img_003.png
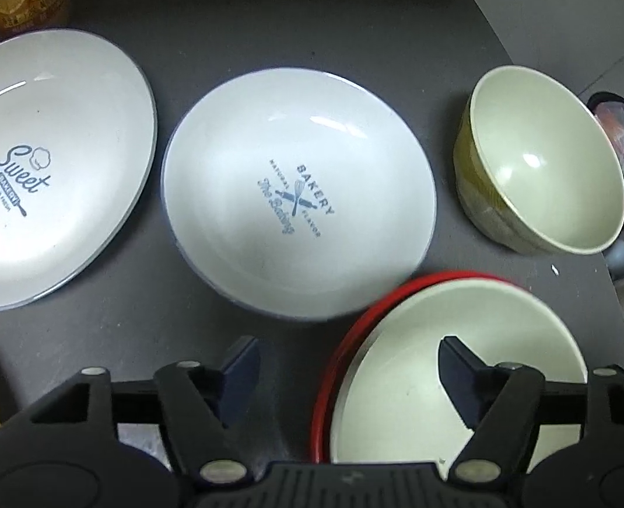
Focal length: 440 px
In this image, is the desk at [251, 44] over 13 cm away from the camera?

Yes

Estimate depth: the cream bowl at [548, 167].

Approx. 32 cm

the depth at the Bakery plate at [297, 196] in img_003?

Approx. 28 cm

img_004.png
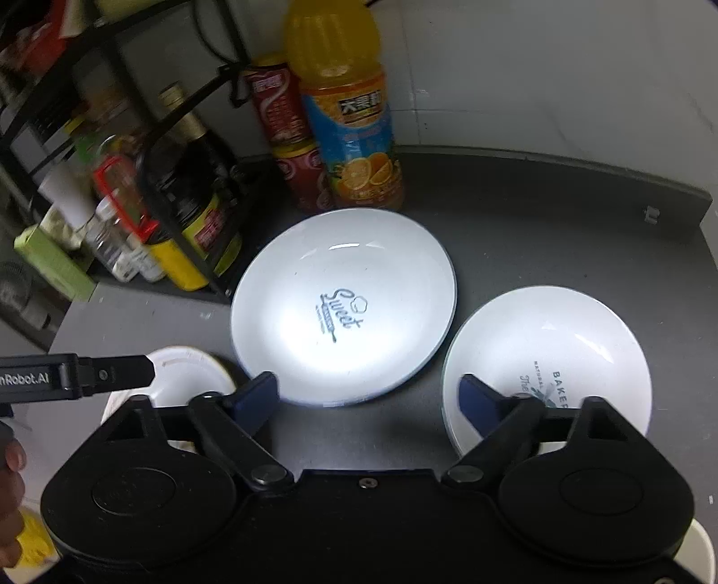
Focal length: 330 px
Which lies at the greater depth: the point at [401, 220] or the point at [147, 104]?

The point at [401, 220]

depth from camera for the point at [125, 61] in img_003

Approx. 25 cm

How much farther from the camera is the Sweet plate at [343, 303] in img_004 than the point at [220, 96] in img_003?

5 cm

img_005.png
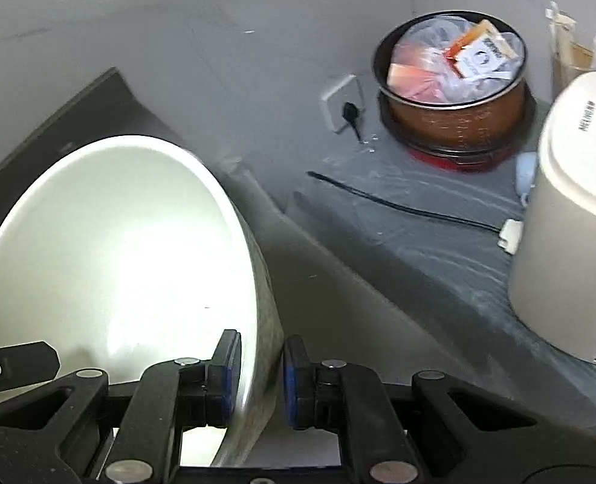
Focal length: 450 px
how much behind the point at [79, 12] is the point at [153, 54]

Approx. 9 cm

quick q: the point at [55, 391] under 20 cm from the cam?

Yes

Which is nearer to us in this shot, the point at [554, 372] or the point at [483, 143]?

The point at [554, 372]

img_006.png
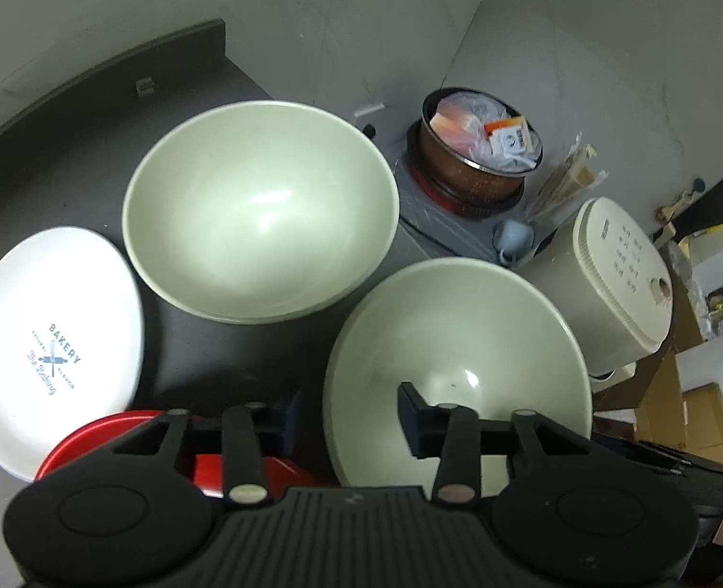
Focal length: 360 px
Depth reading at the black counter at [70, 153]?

Approx. 23 cm

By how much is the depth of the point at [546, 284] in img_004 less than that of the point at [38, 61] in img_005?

13 cm

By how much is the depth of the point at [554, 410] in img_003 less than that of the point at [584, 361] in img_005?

33 cm

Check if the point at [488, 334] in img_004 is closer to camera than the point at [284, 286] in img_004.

Yes

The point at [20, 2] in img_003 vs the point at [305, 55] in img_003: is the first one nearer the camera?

Yes

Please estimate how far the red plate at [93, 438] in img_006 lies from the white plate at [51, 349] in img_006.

Approx. 12 cm

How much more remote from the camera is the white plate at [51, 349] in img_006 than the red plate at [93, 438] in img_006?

Approx. 6 cm

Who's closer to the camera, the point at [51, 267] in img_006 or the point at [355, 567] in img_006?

The point at [355, 567] in img_006

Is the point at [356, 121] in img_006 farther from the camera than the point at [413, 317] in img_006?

Yes

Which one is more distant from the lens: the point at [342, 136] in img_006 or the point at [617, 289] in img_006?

The point at [617, 289] in img_006

